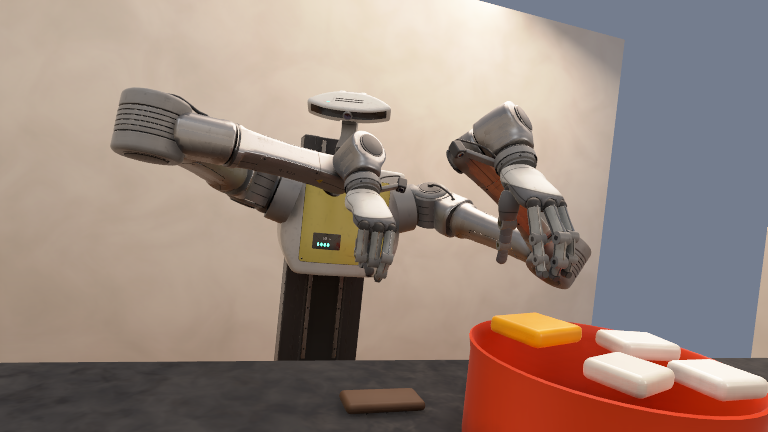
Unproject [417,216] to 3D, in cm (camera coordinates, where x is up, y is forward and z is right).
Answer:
(-0.1, 116.9, 8.8)

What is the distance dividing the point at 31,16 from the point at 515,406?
9.011 feet

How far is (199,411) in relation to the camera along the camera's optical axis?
628mm

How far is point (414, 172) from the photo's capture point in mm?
2784

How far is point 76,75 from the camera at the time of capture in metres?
2.222

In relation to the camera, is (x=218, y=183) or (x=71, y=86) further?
(x=71, y=86)

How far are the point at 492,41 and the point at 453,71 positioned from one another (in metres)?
0.350

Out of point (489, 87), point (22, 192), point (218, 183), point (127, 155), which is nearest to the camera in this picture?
point (127, 155)

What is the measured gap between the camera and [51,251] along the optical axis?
7.323ft

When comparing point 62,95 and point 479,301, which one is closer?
point 62,95

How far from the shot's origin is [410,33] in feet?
8.941

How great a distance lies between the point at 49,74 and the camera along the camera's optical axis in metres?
2.188

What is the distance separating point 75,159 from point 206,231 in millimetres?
717

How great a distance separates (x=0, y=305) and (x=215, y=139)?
7.472ft

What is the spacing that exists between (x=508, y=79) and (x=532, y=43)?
30.9cm

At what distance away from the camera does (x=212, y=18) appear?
2.391 metres

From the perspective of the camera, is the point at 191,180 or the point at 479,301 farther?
the point at 479,301

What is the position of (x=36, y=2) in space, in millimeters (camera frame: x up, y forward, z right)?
(1035, 2156, -1685)

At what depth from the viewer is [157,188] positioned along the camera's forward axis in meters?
2.358

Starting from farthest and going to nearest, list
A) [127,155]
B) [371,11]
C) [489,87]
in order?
1. [489,87]
2. [371,11]
3. [127,155]

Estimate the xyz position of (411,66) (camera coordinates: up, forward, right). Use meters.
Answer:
(0.921, 2.739, 0.169)

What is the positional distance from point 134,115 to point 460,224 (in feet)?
2.371

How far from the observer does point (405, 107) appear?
274.2 cm
